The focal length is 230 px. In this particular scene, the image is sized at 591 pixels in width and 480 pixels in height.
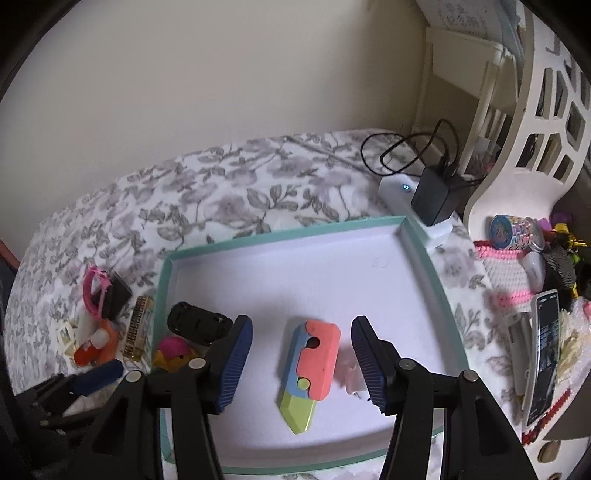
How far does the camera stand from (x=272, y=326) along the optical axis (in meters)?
0.219

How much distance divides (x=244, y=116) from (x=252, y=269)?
1.174 ft

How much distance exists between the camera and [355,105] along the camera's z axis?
1.353 ft

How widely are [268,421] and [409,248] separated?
240 mm

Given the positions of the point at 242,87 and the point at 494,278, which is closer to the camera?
the point at 494,278

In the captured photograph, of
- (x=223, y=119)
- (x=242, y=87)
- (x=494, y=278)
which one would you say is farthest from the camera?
(x=223, y=119)

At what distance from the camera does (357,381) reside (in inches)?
6.56

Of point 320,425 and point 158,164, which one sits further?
point 158,164

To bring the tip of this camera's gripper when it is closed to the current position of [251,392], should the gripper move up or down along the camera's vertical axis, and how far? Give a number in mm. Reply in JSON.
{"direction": "down", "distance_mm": 87}

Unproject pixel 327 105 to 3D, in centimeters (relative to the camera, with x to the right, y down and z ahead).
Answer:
(6.2, -33.8, 41.0)

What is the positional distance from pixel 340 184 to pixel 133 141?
49.4 centimetres

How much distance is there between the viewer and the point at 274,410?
17.4cm

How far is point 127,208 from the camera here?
0.351 meters

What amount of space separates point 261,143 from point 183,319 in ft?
1.193

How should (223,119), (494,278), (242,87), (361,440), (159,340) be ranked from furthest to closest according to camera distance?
(223,119)
(242,87)
(494,278)
(159,340)
(361,440)

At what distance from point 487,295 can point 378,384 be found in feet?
0.836

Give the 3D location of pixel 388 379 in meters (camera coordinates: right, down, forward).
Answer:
(0.032, 0.043, 0.069)

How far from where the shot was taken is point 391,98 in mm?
397

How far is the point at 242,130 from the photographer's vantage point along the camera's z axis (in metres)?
0.428

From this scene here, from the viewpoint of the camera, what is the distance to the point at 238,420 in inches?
6.63

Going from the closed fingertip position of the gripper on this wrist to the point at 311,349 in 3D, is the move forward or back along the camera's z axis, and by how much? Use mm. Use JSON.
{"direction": "forward", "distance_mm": 56}

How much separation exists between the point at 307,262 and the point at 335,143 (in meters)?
0.278

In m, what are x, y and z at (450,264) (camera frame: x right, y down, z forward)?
(0.192, 0.006, 0.244)

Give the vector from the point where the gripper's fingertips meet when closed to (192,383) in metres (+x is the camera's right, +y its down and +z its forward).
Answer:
(-0.038, 0.006, -0.066)

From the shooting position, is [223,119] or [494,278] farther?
[223,119]

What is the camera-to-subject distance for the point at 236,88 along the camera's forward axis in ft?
1.155

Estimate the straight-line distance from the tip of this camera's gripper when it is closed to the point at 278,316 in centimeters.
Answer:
10.0
